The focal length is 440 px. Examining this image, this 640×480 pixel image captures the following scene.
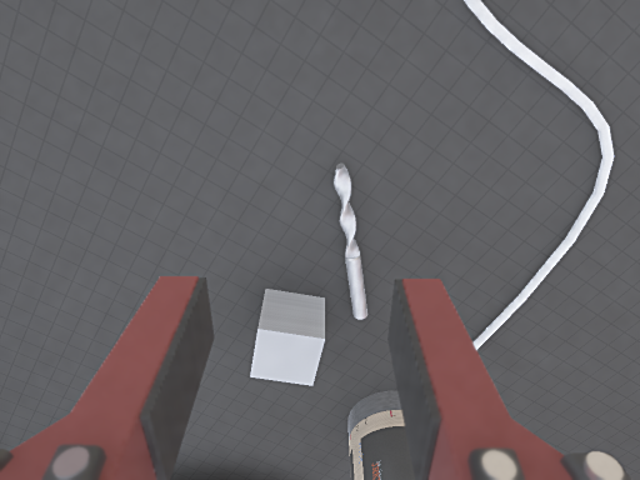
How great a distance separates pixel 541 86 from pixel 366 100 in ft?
0.246

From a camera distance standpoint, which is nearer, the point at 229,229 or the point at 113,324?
the point at 229,229

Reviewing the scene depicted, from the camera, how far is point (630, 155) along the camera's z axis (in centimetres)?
20.2

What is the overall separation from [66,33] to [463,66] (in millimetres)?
163

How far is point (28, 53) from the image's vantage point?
18.1 cm

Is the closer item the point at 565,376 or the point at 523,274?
the point at 523,274

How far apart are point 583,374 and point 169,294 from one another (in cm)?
27.0

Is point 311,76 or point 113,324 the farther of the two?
point 113,324

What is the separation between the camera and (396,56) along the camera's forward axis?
0.181 m

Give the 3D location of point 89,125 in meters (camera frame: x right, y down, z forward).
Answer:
(-0.104, -0.051, 0.196)

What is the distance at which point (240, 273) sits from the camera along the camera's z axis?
9.23 inches

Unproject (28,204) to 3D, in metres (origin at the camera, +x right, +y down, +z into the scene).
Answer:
(-0.144, -0.018, 0.215)

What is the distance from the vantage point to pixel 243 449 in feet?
1.011

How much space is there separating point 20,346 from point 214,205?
0.158 metres

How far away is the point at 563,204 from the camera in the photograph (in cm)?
21.4

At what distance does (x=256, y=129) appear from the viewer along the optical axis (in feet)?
0.644

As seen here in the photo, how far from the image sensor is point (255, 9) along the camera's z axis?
0.173 meters
